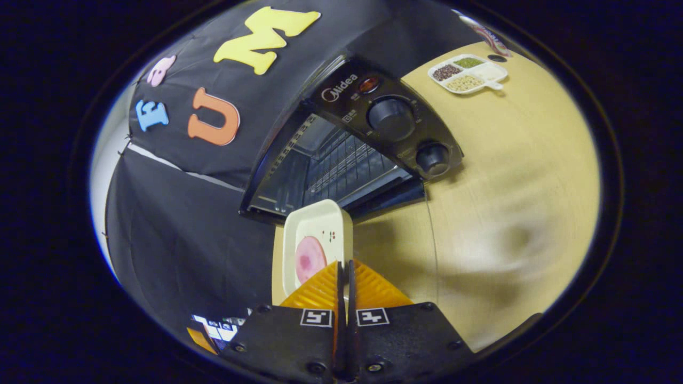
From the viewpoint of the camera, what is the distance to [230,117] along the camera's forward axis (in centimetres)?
54.6

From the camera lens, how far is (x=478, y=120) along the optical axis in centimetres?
17.0

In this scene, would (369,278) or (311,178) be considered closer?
(369,278)

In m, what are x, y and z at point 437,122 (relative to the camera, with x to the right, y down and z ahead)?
(0.083, -0.072, 0.121)

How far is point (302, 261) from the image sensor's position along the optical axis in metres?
0.202

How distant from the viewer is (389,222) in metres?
0.259

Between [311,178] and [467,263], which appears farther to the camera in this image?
[311,178]

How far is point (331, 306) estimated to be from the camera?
0.077 m

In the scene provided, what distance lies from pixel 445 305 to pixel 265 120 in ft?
2.654

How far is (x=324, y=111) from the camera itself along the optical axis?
0.115 m

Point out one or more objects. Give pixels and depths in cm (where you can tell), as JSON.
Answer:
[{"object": "white tray", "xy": [319, 232], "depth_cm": 19.4}, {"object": "bottle", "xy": [489, 34]}]

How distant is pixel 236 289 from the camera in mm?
871

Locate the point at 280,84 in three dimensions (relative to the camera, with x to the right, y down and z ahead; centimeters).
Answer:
(-21.6, -44.3, 45.3)

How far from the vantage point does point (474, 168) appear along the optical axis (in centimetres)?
17.0

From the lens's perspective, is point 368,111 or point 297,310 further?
point 368,111

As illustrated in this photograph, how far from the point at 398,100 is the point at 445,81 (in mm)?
256

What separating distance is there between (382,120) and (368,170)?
156 mm

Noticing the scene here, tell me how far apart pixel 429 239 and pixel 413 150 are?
0.128 m
